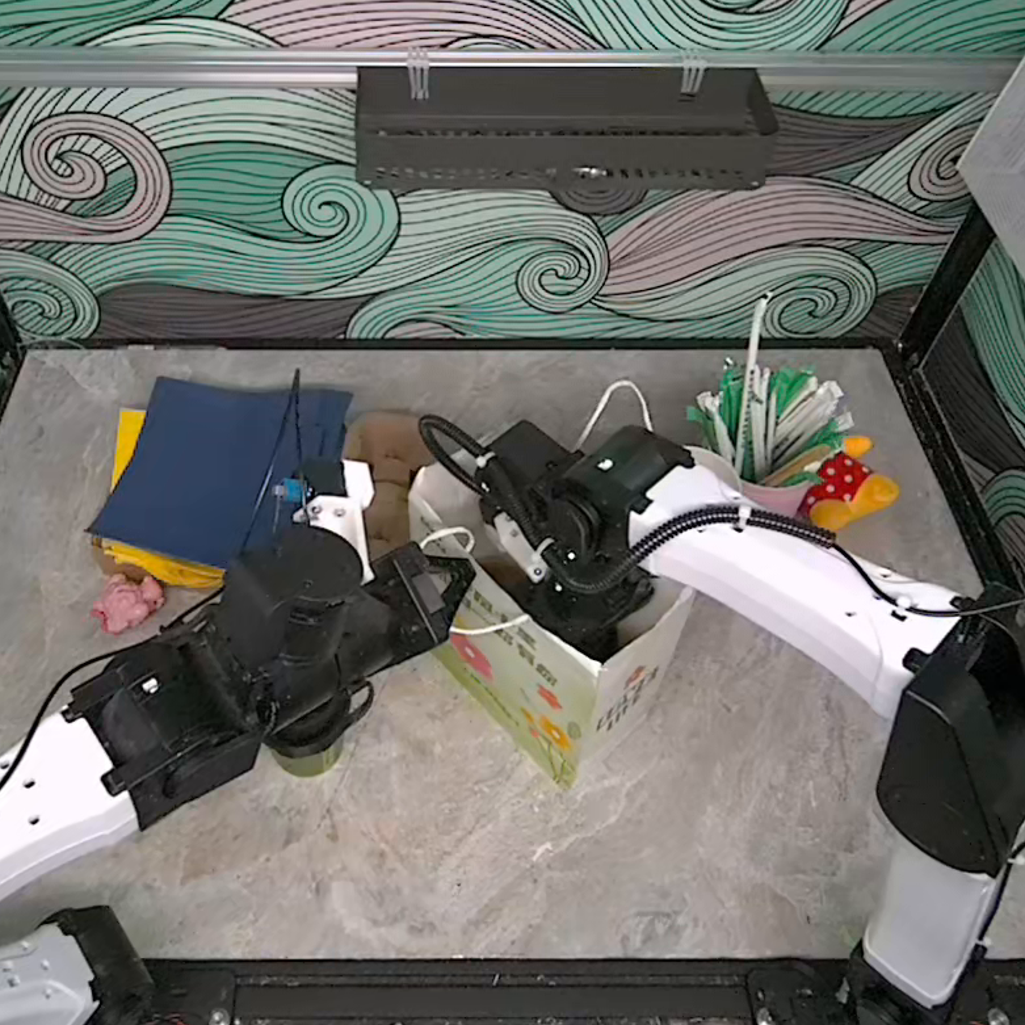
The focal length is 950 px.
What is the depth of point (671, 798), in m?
0.866
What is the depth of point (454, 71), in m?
0.961
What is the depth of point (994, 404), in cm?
111.6
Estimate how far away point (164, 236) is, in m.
1.152
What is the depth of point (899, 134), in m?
1.048
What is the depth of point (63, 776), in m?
0.473
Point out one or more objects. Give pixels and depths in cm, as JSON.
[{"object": "green paper coffee cup", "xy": [326, 760], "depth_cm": 84.6}, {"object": "wrapped straws bundle", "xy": [769, 421], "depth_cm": 93.7}, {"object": "red yellow plush toy", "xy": [847, 490], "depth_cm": 102.2}]
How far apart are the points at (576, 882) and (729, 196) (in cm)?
75.3
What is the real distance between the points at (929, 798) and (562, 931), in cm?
41.1
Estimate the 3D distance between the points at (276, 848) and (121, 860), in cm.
13.4
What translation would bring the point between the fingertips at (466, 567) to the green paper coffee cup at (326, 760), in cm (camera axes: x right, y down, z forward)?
-11.7, 19.4, 14.8
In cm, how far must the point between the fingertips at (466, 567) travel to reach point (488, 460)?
8.2
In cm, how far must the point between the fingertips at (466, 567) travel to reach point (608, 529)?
13.2
